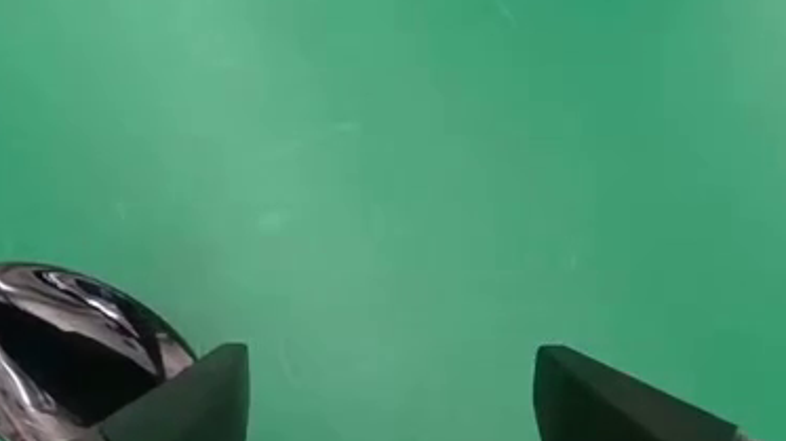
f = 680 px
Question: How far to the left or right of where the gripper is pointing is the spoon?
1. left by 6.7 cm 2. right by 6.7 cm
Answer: 1

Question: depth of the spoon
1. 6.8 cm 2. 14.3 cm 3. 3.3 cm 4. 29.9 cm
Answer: 2

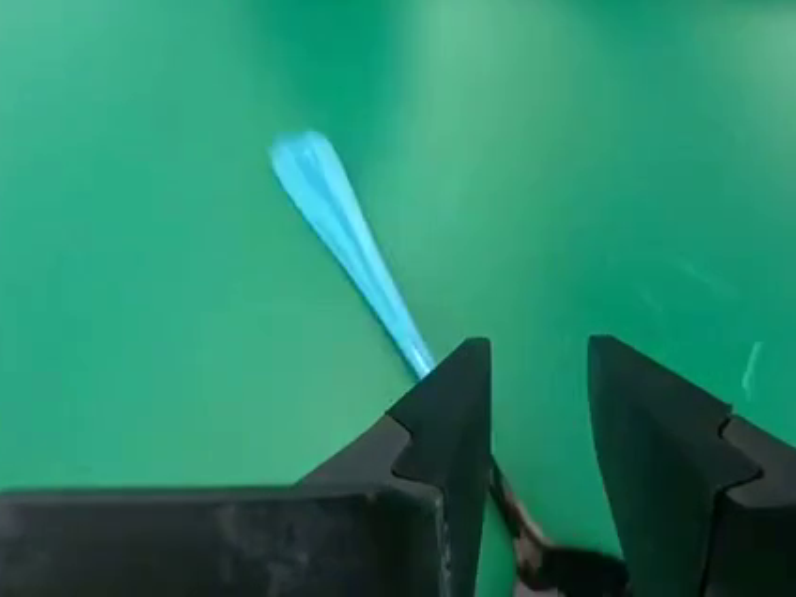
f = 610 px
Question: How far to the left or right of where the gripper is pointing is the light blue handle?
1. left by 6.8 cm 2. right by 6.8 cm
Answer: 1

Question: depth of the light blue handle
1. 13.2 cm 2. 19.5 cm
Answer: 2

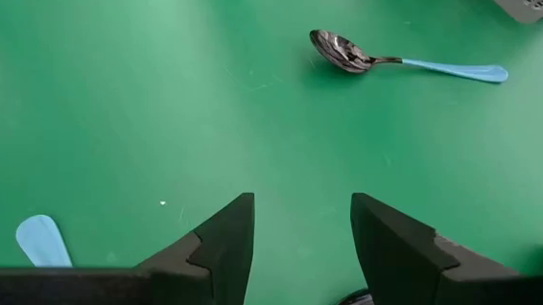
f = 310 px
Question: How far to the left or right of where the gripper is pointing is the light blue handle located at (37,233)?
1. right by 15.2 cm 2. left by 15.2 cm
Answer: 2

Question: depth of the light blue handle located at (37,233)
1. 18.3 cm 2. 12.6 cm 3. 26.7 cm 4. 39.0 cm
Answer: 1

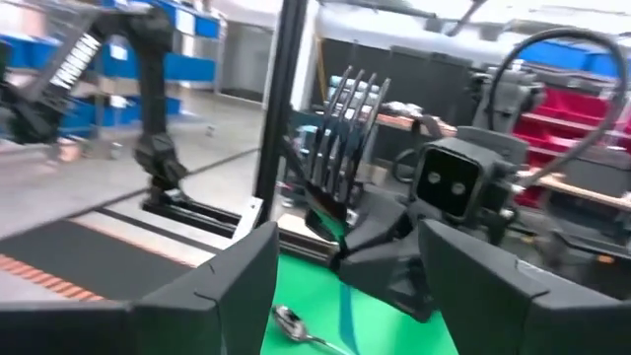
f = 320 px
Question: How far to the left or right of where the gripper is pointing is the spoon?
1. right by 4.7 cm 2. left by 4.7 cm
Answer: 2

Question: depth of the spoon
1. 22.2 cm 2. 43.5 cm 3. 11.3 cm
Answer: 2

